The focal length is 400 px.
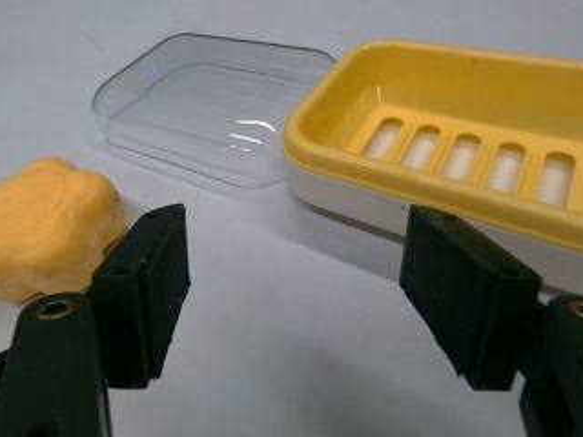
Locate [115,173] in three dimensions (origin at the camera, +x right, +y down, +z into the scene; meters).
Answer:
(-0.095, -0.024, 0.207)

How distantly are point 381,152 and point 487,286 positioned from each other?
0.402ft

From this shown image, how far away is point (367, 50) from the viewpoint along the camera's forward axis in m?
0.19

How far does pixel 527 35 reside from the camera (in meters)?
0.25

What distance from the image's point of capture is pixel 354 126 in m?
0.19

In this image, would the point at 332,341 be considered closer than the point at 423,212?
No

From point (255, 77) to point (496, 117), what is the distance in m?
0.14

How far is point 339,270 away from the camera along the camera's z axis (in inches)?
6.09

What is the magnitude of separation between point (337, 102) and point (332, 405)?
126mm

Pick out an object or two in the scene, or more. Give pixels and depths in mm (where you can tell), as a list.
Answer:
- orange flower-shaped soap (35, 228): 137 mm
- yellow soap dish (514, 155): 176 mm
- clear lid (214, 104)

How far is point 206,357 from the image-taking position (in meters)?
0.14

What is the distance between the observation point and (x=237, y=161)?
203mm

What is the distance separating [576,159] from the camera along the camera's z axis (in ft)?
0.55

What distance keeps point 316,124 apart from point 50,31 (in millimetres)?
330

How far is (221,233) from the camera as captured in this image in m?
0.17

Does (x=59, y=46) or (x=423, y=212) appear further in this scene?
(x=59, y=46)

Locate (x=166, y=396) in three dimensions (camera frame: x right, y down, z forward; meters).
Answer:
(-0.042, 0.059, 0.128)

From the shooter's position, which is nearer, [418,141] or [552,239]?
[552,239]
